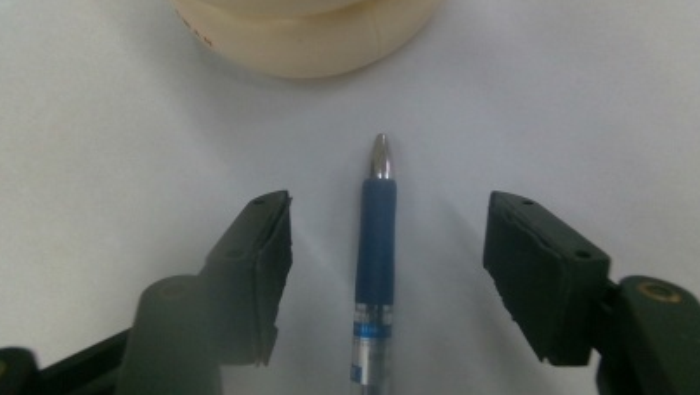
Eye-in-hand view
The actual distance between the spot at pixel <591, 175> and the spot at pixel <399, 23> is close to 8cm.
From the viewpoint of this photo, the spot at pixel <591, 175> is 12cm away.
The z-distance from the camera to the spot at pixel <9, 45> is 15cm.
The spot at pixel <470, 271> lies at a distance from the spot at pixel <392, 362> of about 4cm.
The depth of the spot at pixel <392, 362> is 12cm.
